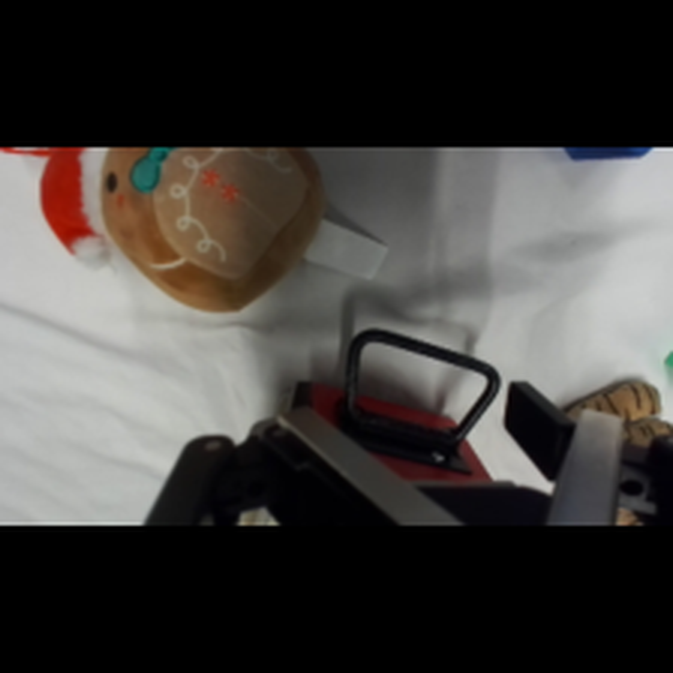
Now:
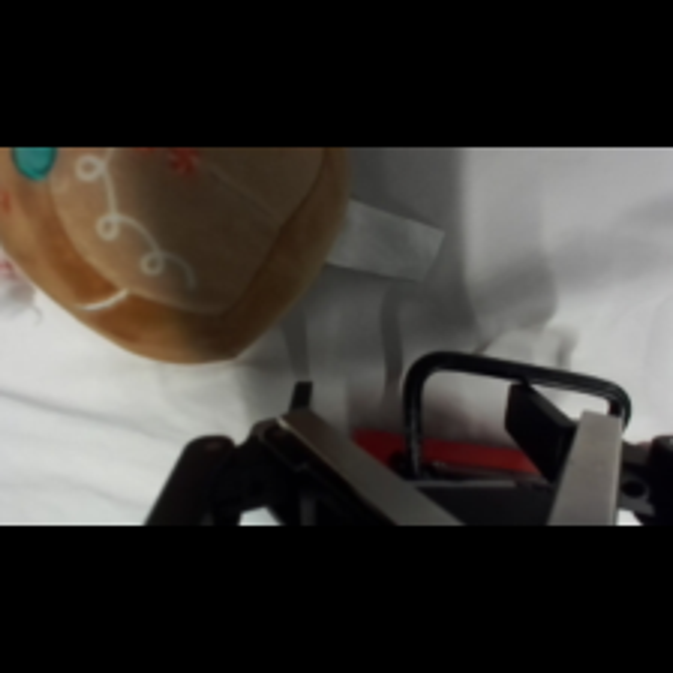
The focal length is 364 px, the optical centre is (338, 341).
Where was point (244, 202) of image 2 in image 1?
[258, 218]
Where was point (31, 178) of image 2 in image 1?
[141, 191]
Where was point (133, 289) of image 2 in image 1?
[189, 259]
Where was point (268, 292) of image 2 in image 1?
[265, 270]
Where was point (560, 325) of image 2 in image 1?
[463, 321]
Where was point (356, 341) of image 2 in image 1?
[320, 316]
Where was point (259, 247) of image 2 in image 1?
[263, 243]
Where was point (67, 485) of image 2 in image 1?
[91, 405]
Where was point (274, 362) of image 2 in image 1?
[260, 325]
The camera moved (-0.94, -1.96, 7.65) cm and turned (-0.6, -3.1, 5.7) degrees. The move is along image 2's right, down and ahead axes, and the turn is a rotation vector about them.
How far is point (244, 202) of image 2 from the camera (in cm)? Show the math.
Match in image 1: (258, 218)
Lens distortion: small
Without the rotation = (258, 218) rotated by (0.6, 3.1, -5.7) degrees = (266, 223)
Parallax in x = 266 - 244 = 22 px
Pixels from centre = 266 - 338 = -72 px
Depth = (focal length * move right - pixels from centre * move ahead) / parallax = (364 * (-0.94) - (-72) * 7.65) / 22 = (-342.16 - (-550.8)) / 22 = 208.64 / 22 = 9.5 cm
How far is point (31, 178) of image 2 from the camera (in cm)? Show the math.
Match in image 1: (141, 191)
Lens distortion: small
Without the rotation = (141, 191) rotated by (0.6, 3.1, -5.7) degrees = (151, 210)
Parallax in x = 151 - 31 = 120 px
Pixels from centre = 151 - 338 = -187 px
Depth = (focal length * move right - pixels from centre * move ahead) / parallax = (364 * (-0.94) - (-187) * 7.65) / 120 = (-342.16 - (-1430.55)) / 120 = 1088.39 / 120 = 9.1 cm
